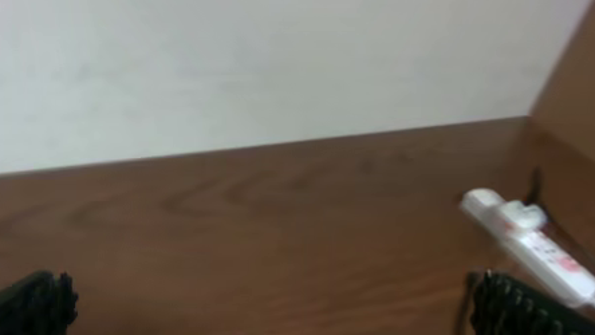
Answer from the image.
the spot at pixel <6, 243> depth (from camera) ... 46.7cm
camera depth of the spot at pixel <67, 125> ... 55.1cm
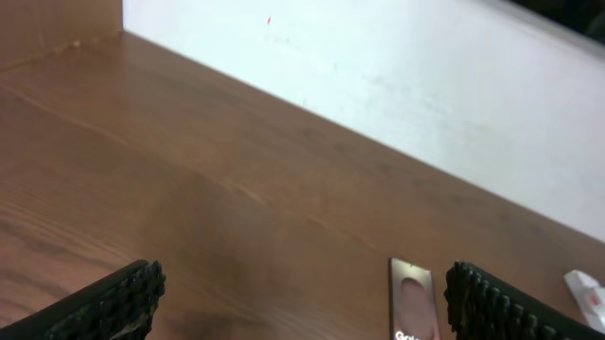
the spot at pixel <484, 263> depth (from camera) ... 60.3cm
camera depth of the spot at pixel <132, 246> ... 39.2cm
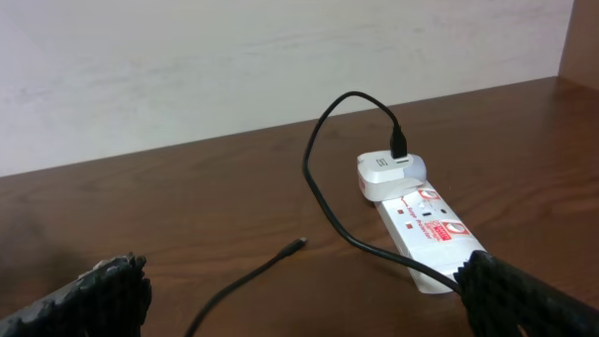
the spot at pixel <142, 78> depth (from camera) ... 54.6cm
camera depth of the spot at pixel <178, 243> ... 37.6cm
